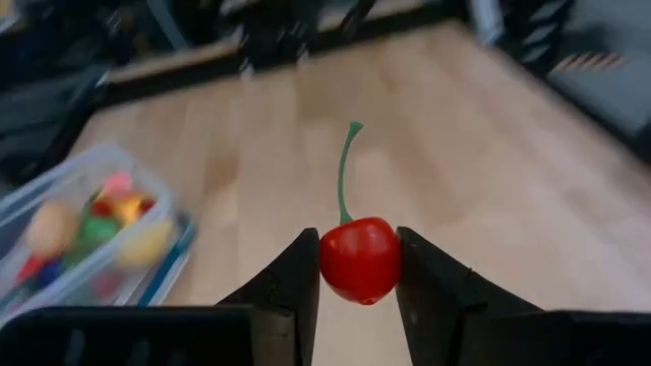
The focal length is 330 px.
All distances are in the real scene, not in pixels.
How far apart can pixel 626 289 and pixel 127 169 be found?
18.14 inches

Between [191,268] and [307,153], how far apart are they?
0.636ft

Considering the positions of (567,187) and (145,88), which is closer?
(567,187)

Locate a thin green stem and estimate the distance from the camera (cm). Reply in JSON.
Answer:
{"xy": [343, 187], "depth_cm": 37.2}

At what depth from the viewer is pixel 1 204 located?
333mm

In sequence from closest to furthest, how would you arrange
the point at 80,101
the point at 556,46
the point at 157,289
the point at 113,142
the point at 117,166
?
the point at 157,289 < the point at 117,166 < the point at 113,142 < the point at 80,101 < the point at 556,46

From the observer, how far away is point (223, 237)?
1.158 ft

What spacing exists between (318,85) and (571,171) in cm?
36.5

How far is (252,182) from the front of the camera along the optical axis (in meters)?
0.406

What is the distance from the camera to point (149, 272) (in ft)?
1.061

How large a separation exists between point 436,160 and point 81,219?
0.390 meters

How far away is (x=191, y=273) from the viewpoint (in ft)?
1.072

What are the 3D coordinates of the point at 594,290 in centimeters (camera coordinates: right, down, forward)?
(20.6, 8.1, 25.2)

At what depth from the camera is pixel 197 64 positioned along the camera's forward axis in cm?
65.1

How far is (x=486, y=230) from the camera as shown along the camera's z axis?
0.997 ft

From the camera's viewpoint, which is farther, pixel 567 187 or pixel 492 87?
pixel 492 87

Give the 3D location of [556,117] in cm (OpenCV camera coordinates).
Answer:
(27.4, -8.3, 39.2)

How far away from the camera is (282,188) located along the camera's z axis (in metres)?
0.390
